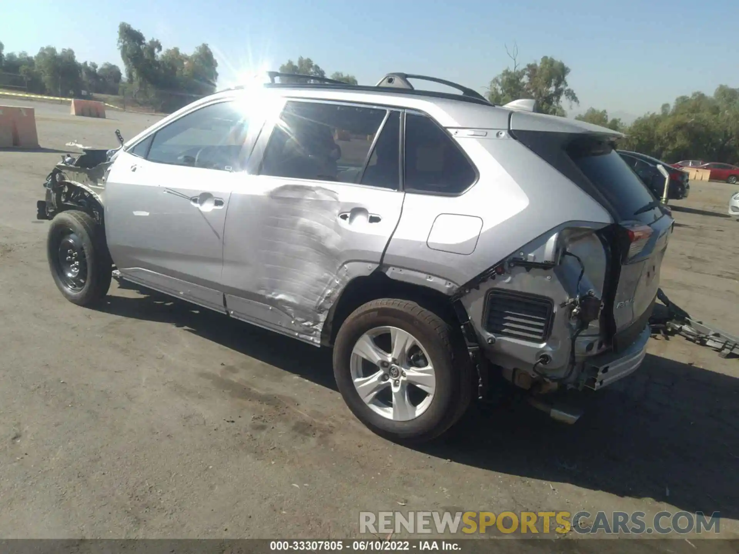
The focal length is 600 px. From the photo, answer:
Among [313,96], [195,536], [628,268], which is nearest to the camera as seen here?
[195,536]

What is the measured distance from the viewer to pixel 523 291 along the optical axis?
301 centimetres

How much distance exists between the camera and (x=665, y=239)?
3664 mm

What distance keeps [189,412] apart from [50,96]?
86706 mm

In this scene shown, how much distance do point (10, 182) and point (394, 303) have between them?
11361mm

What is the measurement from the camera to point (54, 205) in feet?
18.8

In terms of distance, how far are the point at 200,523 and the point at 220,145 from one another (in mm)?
2699

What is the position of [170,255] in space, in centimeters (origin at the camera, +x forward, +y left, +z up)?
(459, 153, 16)

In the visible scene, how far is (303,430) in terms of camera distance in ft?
11.9

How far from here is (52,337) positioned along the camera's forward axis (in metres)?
4.71

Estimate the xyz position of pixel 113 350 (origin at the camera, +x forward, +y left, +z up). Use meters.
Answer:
(4.55, 1.95, -0.56)

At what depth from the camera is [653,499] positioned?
10.5ft

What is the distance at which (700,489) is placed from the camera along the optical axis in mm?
3330

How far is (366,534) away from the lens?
2.82 m

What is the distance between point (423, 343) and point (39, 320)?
3533 mm

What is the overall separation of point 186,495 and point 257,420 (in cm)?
80

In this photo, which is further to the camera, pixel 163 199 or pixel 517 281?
pixel 163 199

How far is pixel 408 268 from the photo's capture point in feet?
10.9

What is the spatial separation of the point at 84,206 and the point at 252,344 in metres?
2.12

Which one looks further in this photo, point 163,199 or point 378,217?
point 163,199

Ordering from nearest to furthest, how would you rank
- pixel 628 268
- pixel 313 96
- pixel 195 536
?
pixel 195 536
pixel 628 268
pixel 313 96

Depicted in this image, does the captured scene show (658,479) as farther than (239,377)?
No

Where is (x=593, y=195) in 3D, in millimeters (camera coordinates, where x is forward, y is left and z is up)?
(3027, -1136, 415)
